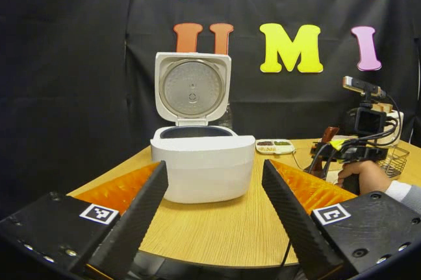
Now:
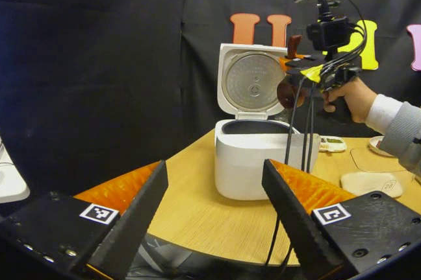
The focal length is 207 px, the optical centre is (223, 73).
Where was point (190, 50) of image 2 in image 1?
[134, 60]
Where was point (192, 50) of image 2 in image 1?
[136, 60]
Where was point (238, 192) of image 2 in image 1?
[182, 195]
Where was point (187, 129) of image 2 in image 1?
[135, 137]
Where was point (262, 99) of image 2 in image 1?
[200, 105]
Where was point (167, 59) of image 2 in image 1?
[112, 70]
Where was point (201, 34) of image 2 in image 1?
[144, 44]
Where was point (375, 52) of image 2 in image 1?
[319, 55]
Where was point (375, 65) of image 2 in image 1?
[319, 68]
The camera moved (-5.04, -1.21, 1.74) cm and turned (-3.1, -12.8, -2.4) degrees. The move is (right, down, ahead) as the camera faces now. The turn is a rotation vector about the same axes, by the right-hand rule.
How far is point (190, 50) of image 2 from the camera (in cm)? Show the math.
In image 1: (134, 60)
Lens distortion: too large to triangulate
Depth ≈ 105.1 cm
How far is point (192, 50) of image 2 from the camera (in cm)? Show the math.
In image 1: (136, 60)
Lens distortion: too large to triangulate
Depth ≈ 104.6 cm
